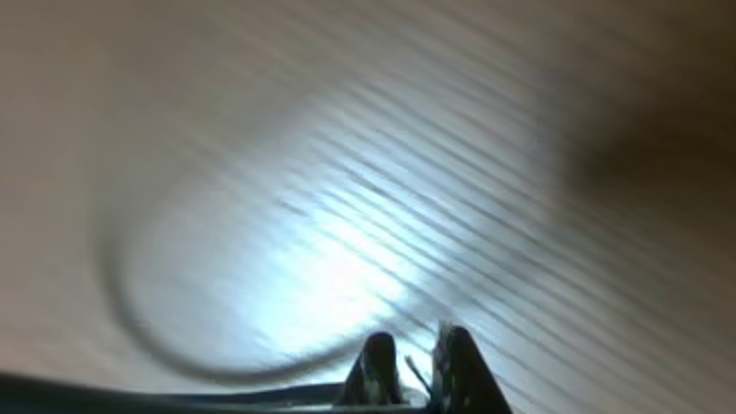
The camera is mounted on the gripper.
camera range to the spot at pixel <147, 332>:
0.177 m.
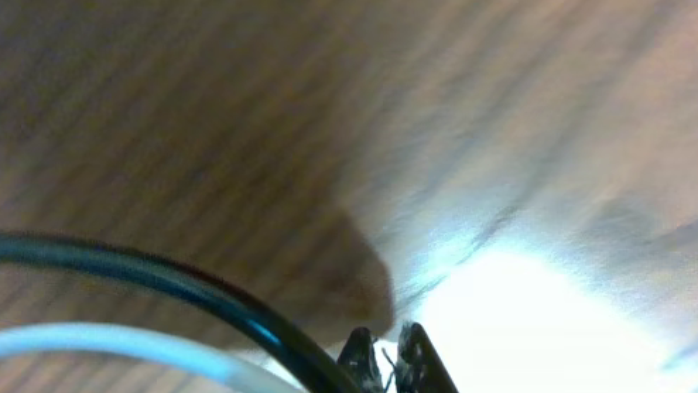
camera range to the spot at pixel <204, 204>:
0.096 m.
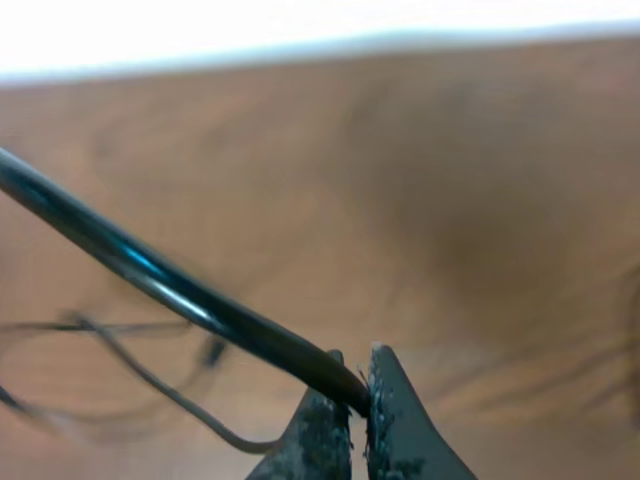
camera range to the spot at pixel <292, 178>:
0.387 m.
